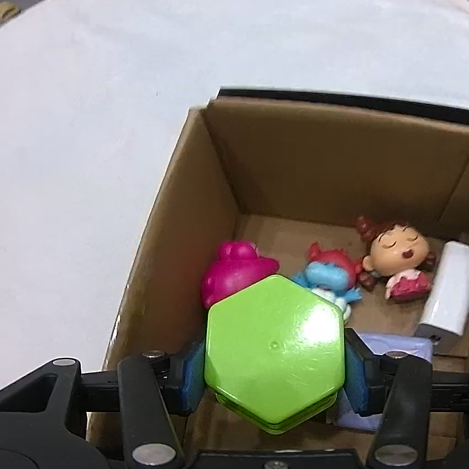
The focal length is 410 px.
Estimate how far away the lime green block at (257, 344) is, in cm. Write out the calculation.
Real size ≈ 4.3 cm
Opposite edges: (208, 317), (338, 389)
Size in pixels = √((338 - 208)² + (389 - 317)²) = 149 px
Distance from the camera = focal length × real size / size in pixels = 410 × 4.3 / 149 = 11.8 cm
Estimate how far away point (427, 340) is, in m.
0.169
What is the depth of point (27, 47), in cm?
41.0
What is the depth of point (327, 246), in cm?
23.4
